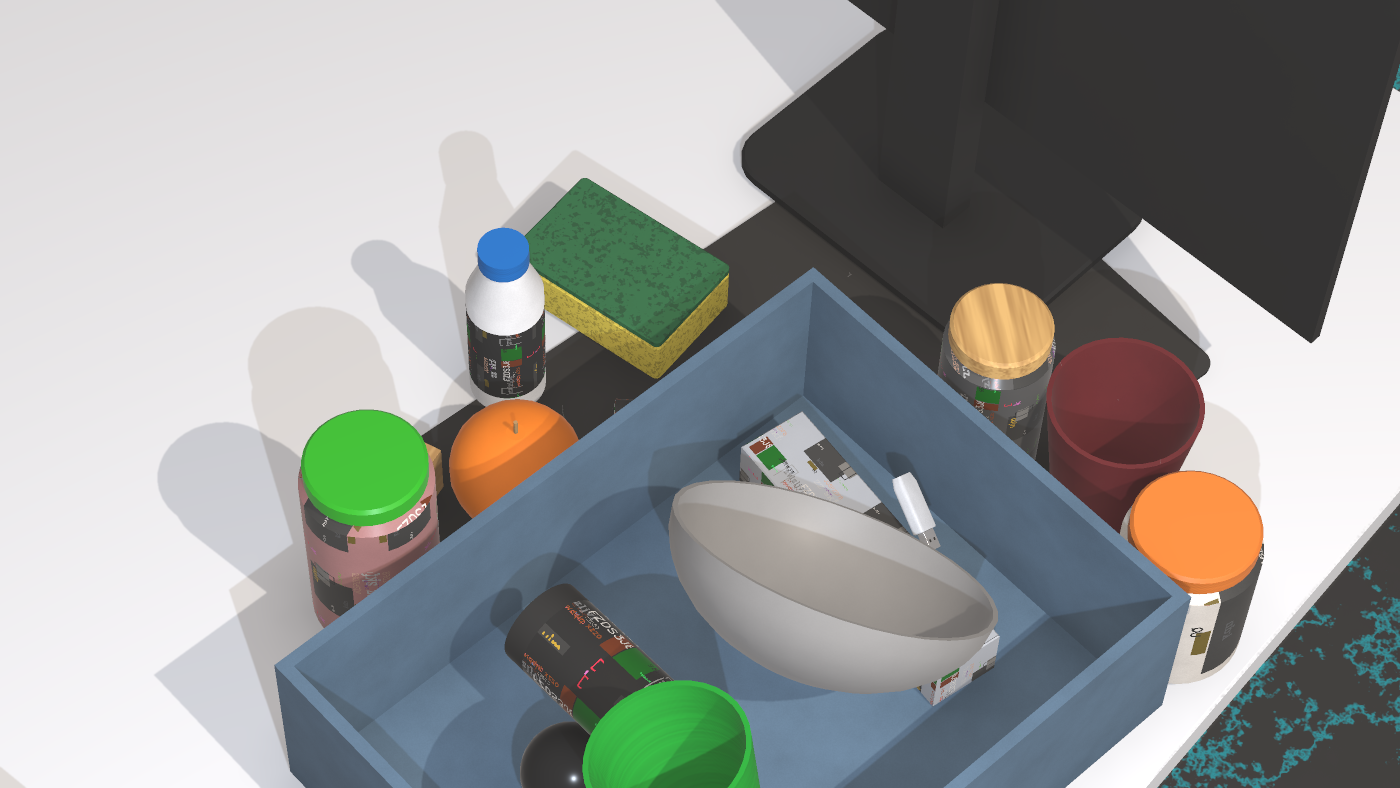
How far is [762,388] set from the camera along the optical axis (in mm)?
2076

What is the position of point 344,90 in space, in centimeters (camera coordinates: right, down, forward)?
(-23.0, -19.6, 225.9)

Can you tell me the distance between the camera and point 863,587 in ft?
6.576

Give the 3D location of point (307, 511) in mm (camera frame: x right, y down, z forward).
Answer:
(-216, 65, 1921)

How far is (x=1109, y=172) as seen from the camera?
6.783ft

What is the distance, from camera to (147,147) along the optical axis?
2.228m

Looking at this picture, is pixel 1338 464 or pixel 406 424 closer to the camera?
pixel 406 424

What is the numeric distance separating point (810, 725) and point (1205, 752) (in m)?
0.829

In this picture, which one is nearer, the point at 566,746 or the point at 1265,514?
the point at 566,746

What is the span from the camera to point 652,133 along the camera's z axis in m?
2.245

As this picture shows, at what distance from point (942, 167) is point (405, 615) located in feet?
1.510

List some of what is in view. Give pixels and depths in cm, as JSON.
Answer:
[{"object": "plug", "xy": [915, 509], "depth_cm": 201.7}, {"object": "sponge", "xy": [625, 277], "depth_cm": 212.7}]

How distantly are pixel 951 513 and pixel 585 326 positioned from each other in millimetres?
257

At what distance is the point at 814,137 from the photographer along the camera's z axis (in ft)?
7.318

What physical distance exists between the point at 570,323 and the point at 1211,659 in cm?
44.6

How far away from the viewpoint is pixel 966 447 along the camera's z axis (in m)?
2.001

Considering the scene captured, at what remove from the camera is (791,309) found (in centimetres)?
203.3
